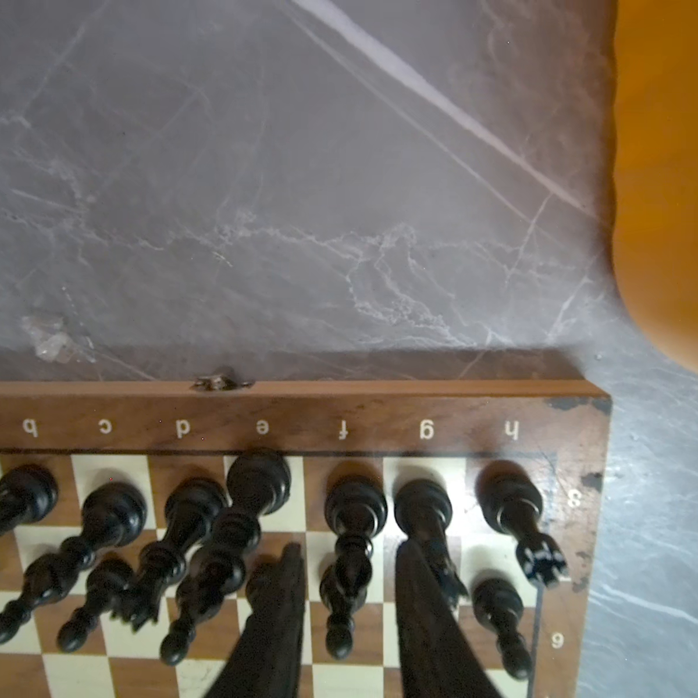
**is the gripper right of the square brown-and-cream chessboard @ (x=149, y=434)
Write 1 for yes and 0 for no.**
1

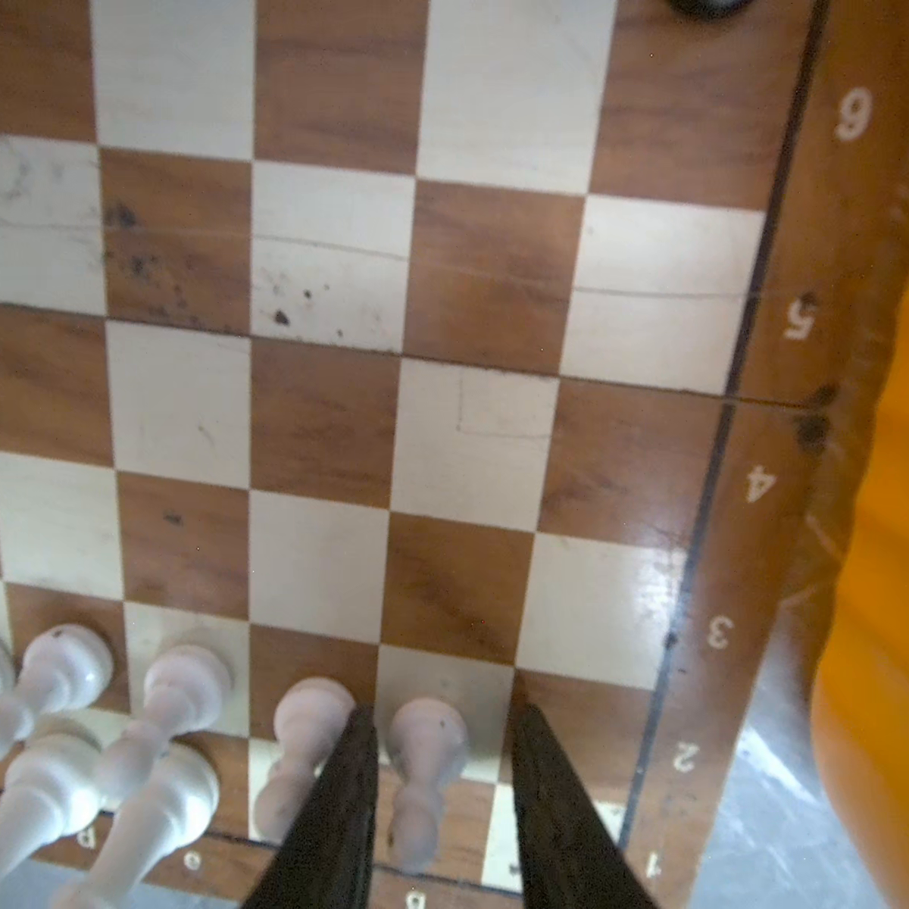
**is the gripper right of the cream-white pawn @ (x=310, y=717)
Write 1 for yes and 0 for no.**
1

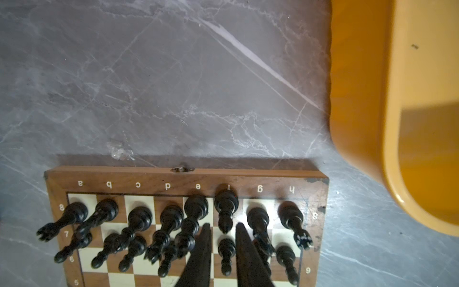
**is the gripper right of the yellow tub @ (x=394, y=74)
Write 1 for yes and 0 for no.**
0

